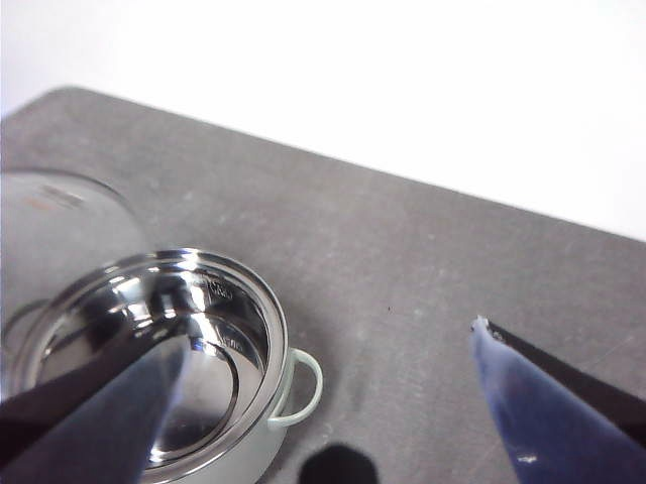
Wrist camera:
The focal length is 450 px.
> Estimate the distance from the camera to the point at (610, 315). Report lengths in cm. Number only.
63.9
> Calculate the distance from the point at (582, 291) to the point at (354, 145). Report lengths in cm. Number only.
43.8
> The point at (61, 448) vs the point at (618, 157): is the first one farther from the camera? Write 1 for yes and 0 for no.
0
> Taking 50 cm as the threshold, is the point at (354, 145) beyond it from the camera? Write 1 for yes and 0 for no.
1
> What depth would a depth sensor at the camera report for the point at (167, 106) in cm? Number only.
92.0
